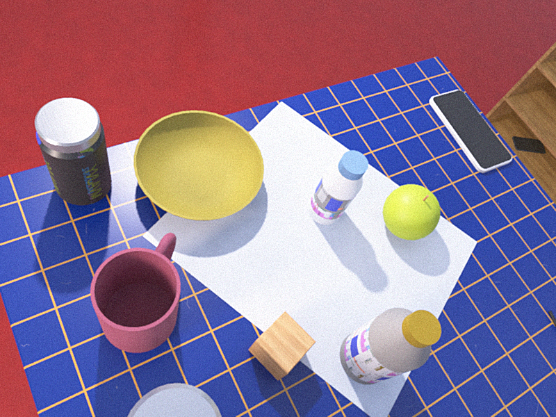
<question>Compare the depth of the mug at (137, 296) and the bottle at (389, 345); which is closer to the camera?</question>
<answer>The bottle</answer>
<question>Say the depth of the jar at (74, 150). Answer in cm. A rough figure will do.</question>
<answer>43cm</answer>
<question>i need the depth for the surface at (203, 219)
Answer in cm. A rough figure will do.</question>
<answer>51cm</answer>
